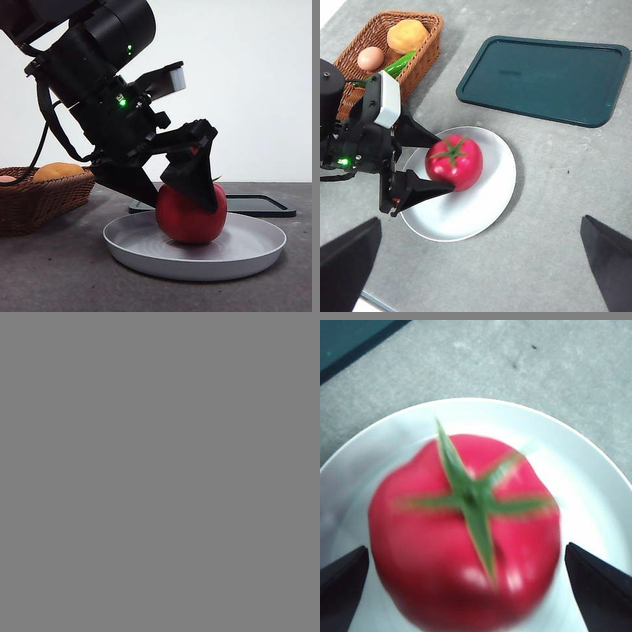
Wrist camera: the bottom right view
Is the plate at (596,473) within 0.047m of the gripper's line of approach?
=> no
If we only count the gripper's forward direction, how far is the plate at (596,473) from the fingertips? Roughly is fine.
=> 6cm from the fingertips.
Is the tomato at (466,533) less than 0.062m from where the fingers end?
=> yes
